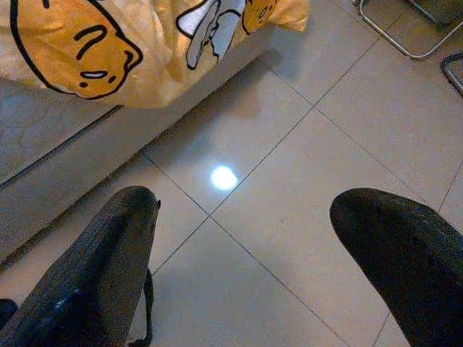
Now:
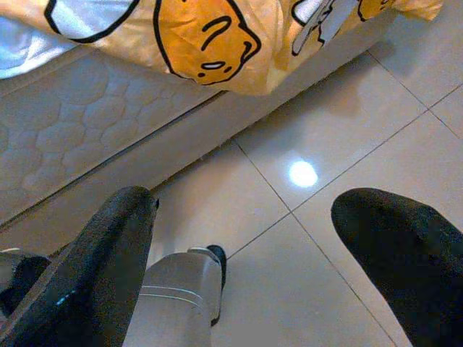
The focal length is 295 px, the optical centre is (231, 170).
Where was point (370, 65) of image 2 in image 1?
[261, 72]
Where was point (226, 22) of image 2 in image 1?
[101, 31]
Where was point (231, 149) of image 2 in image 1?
[140, 163]
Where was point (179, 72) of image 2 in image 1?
[57, 84]
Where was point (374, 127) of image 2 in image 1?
[273, 126]
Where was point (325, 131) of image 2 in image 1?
[231, 135]
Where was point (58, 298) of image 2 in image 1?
on the gripper
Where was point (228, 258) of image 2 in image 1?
[153, 275]
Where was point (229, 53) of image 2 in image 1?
[110, 62]
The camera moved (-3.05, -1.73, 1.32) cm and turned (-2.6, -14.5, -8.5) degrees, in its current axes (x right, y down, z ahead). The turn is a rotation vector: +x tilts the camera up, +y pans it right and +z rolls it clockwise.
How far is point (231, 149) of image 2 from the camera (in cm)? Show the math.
In image 1: (140, 163)
Lens distortion: small
Without the rotation = (140, 163) rotated by (2.6, 14.5, 8.5) degrees = (220, 143)
Shift in x = 220 - 231 = -11 px
Pixels from centre = 220 - 231 = -11 px
Depth = (focal length * move right - pixels from centre * move ahead) / shift = (295 * (-3.05) - (-11) * 1.32) / (-11) = (-899.75 - (-14.52)) / (-11) = -885.23 / (-11) = 80.5 cm
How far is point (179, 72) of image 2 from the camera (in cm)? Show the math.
In image 1: (57, 84)
Lens distortion: small
Without the rotation = (57, 84) rotated by (2.6, 14.5, 8.5) degrees = (158, 61)
Shift in x = 158 - 179 = -21 px
Pixels from centre = 158 - 231 = -73 px
Depth = (focal length * move right - pixels from centre * move ahead) / shift = (295 * (-3.05) - (-73) * 1.32) / (-21) = (-899.75 - (-96.36)) / (-21) = -803.39 / (-21) = 38.3 cm
